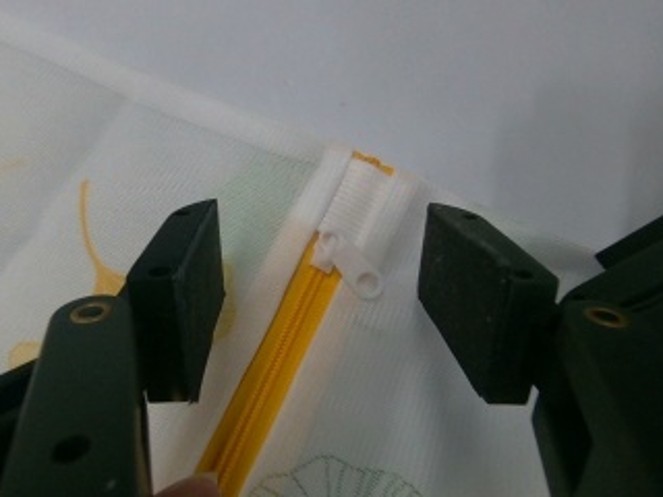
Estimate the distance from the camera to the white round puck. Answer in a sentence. I don't see the white round puck anywhere in the frame.
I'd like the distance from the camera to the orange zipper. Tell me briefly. Depth: 11.2 centimetres.
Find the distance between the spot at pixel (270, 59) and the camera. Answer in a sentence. It's roughly 15.0 centimetres from the lens.
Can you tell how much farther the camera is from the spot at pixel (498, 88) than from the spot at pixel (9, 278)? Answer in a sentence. It's 5.2 centimetres deeper.
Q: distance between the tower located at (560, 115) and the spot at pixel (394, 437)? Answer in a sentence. The camera can't see the tower from here.
